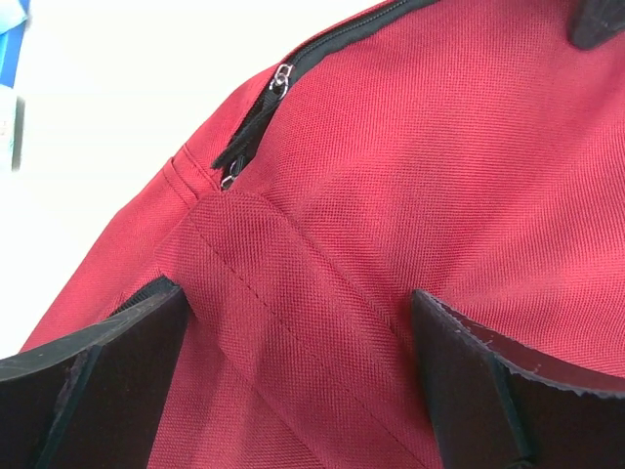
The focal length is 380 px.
What's the camera's distance to the black zipper at column 256, row 117 in inches? Just the number.
6.5
Give the depth of pixel column 397, row 182 relative to the camera. Report lengths in inches. Just the number.
5.9
Say whether pixel column 390, row 356 sits closer to the lens than pixel column 246, row 65 does.
yes
What's the distance to pixel column 583, row 39 from the camera position in inches? Just the number.
6.0
How far from the camera would you say pixel column 393, row 182 is in inches? Just the number.
5.8
Estimate the distance from the camera to pixel column 301, row 418. Report lengths in inches. Just the number.
5.3
What's the range from the camera to pixel column 531, row 189 in inches? Just the number.
6.1
How far is it from the black zipper at column 256, row 117 over to pixel column 397, row 182 in inches? Just the number.
2.6
